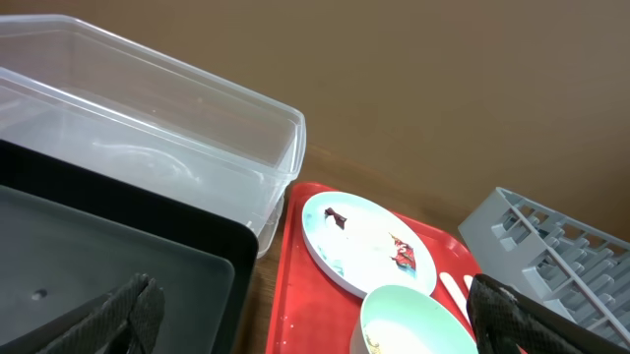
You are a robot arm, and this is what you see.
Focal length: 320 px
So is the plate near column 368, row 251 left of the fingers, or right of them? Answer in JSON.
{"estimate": "right"}
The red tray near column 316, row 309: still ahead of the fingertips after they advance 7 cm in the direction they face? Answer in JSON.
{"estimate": true}
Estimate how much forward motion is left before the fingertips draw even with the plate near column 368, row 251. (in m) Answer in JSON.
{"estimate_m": 0.244}
